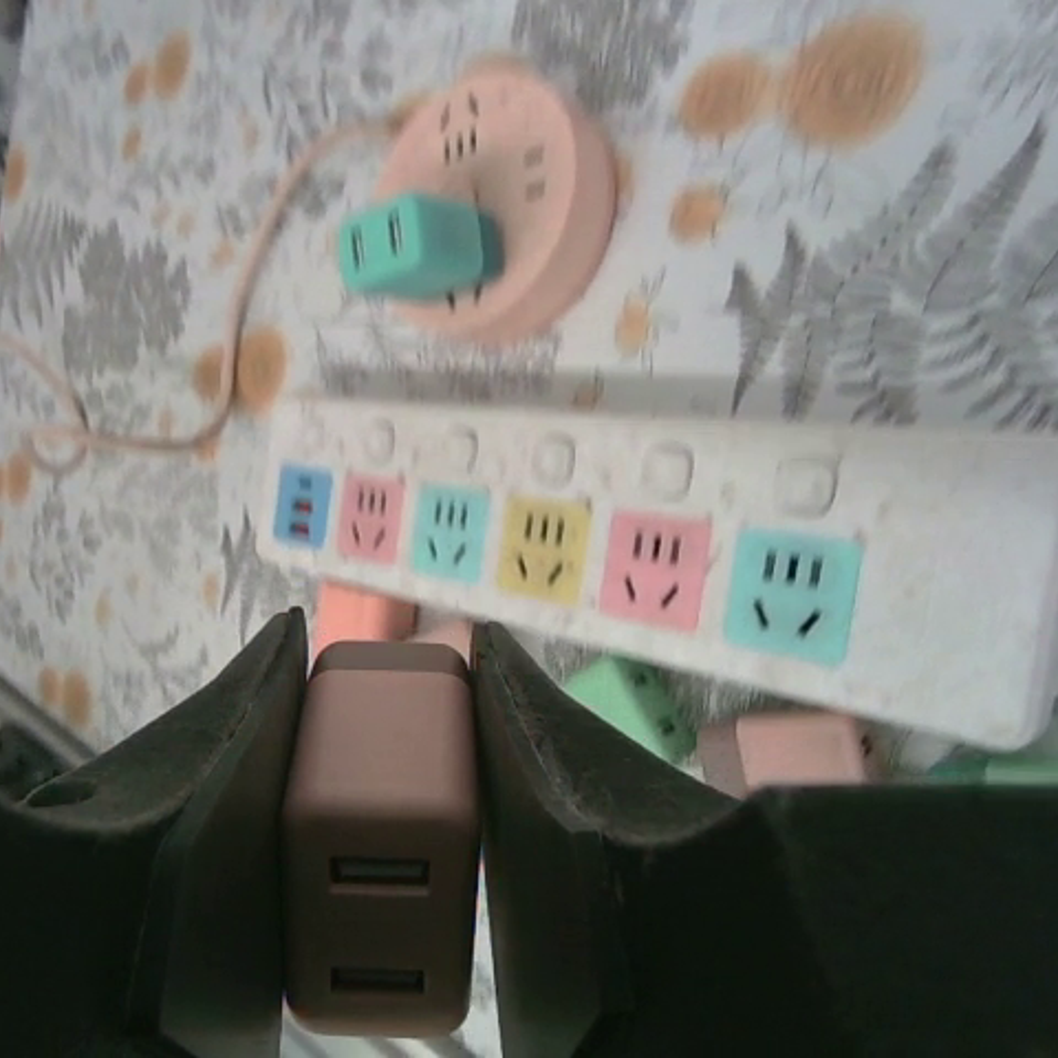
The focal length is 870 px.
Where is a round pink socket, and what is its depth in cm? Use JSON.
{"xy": [501, 144], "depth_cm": 32.0}
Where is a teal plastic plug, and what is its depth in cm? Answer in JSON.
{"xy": [419, 247], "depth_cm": 28.4}
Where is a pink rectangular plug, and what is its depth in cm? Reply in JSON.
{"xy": [360, 616], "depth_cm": 36.1}
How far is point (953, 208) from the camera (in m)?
0.247
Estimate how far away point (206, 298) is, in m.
0.493
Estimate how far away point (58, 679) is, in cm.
59.0
